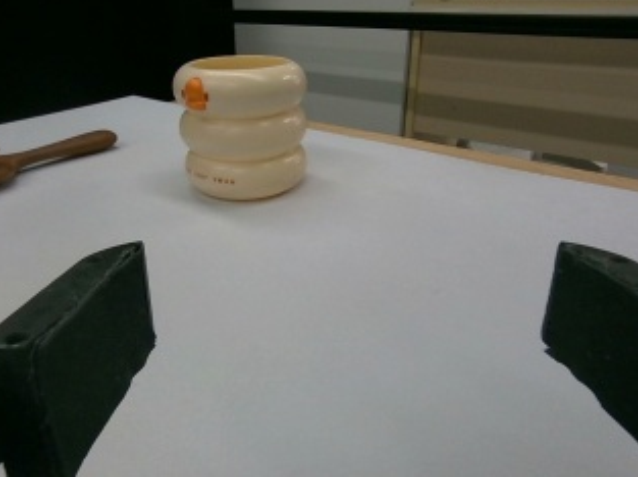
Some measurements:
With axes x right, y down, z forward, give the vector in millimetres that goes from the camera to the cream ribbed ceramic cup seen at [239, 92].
[-47, -97, 309]
